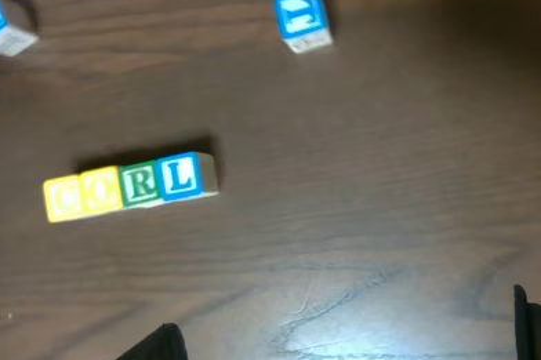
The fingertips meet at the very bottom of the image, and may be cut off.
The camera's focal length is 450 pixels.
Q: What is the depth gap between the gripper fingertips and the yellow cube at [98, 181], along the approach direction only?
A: In the pointing direction, the distance still to close between the jaws and the yellow cube at [98, 181] is 21.5 cm.
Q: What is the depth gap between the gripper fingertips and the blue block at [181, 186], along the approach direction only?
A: In the pointing direction, the distance still to close between the jaws and the blue block at [181, 186] is 20.6 cm.
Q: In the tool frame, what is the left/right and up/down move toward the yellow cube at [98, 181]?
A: Aligning the claw with the yellow cube at [98, 181] in the gripper's own frame takes 17.0 cm to the left and 5.3 cm down.
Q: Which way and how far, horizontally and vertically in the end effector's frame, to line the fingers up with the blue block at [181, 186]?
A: The in-plane displacement from the gripper axis to the blue block at [181, 186] amounts to 10.8 cm to the left and 5.3 cm down.
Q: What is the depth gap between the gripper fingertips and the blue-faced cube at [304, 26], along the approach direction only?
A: In the pointing direction, the distance still to close between the jaws and the blue-faced cube at [304, 26] is 24.0 cm.
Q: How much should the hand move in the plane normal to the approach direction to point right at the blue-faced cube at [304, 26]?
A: Aligning the claw with the blue-faced cube at [304, 26] in the gripper frame takes 2.4 cm to the left and 4.7 cm up.
